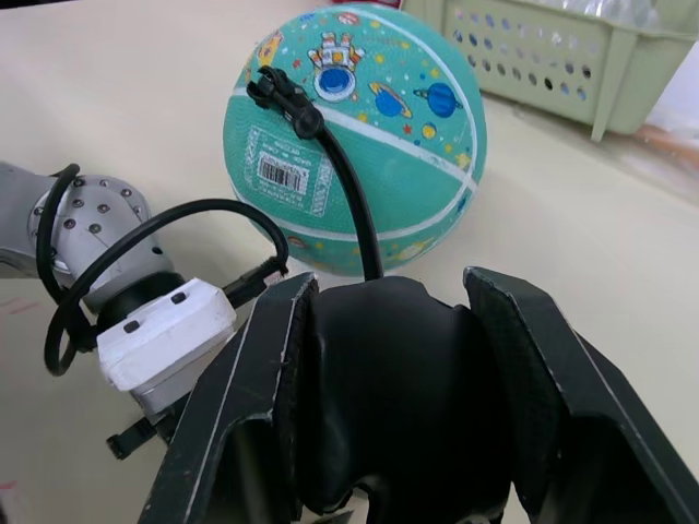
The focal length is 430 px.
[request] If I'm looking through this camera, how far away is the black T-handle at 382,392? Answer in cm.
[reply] 7.1 cm
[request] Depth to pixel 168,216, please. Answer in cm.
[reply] 19.0 cm
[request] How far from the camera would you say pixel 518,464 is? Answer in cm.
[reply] 6.8 cm
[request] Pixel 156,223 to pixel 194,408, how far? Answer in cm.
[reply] 14.9 cm
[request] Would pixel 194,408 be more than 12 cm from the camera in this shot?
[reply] no
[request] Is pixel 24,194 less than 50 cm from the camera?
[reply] yes
